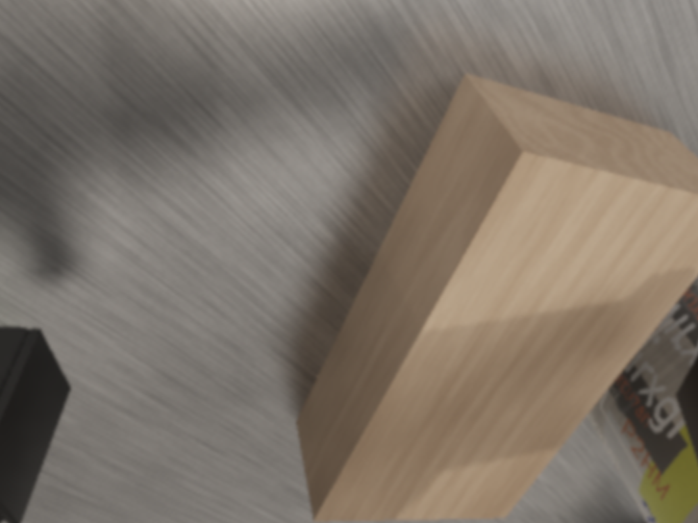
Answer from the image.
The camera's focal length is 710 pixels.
depth at the point at (21, 403) (cm):
10
camera-to-block at (503, 305) distance (cm):
11
the point at (21, 403) to the block at (503, 305) straight line (cm):
7
the point at (11, 205) z-depth (cm):
11
